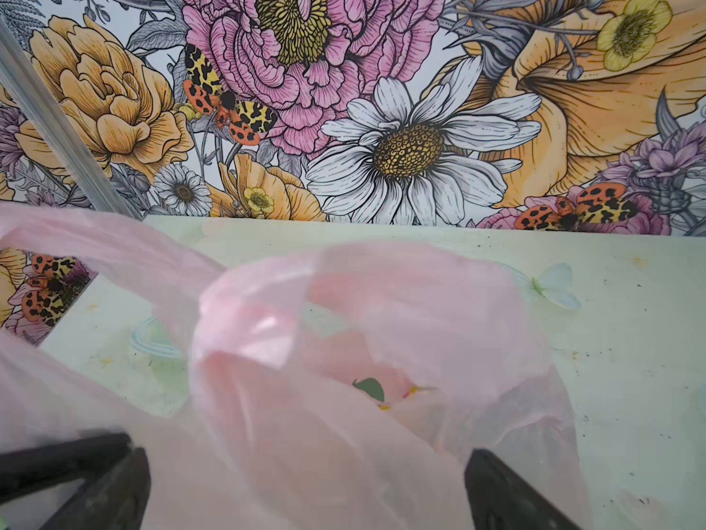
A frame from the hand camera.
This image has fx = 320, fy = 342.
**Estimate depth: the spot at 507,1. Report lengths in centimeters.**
39.6 centimeters

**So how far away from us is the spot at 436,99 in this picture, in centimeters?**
46.9 centimeters

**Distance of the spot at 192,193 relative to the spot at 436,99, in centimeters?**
47.9 centimeters

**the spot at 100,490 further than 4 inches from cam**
no

